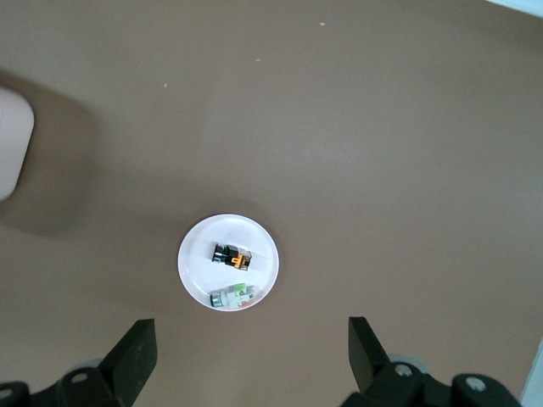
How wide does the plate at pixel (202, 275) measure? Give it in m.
About 0.184 metres, judging by the image.
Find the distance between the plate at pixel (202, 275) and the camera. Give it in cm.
It's about 61.5 centimetres away.
